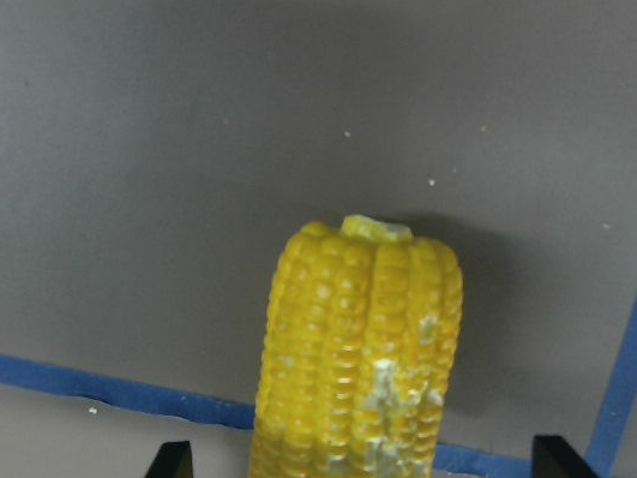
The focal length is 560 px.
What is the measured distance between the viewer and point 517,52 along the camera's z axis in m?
0.17

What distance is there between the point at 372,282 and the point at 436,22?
0.08 m

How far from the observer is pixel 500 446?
0.19 metres

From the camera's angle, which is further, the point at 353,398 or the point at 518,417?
the point at 518,417

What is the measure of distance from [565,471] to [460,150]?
9.3 cm

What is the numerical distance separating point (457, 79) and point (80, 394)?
0.16m

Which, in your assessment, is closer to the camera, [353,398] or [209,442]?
[353,398]

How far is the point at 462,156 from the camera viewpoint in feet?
0.56

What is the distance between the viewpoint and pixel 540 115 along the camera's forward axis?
0.17 meters

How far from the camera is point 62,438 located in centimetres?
19.0

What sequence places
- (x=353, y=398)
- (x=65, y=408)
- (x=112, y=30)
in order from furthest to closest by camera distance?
(x=65, y=408)
(x=112, y=30)
(x=353, y=398)

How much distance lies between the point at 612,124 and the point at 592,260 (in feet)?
0.14

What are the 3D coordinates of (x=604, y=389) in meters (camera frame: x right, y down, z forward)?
(0.096, 0.051, 0.187)

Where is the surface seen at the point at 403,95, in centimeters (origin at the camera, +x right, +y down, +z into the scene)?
(2.6, -4.3, 16.9)

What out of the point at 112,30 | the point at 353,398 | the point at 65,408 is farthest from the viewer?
the point at 65,408

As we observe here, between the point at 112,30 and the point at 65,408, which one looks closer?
the point at 112,30

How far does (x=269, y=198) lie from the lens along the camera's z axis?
174 mm

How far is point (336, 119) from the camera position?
0.17m

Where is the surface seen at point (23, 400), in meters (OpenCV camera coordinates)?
(-0.099, 0.054, 0.187)

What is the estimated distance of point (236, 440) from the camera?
189mm

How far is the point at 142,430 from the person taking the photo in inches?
7.44

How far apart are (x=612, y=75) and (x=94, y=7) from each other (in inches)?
6.07

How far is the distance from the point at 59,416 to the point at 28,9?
0.421ft
